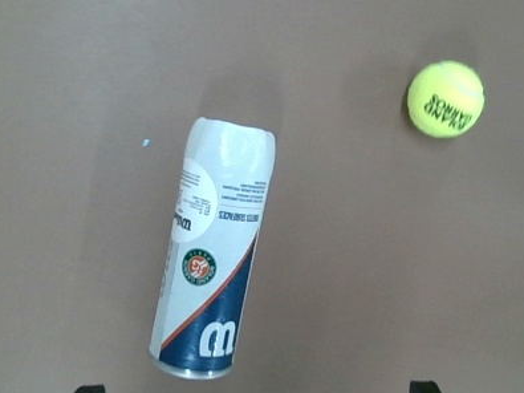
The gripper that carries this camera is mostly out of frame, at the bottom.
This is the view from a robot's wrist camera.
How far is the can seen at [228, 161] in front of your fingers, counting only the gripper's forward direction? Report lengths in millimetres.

approx. 253 millimetres

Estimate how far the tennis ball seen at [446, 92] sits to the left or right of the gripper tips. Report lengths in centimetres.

right by 14.9 centimetres

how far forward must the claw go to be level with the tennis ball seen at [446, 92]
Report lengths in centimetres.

approx. 30.1 centimetres

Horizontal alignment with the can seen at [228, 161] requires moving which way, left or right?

left

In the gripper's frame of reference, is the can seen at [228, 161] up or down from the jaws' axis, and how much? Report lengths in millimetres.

up by 65 millimetres

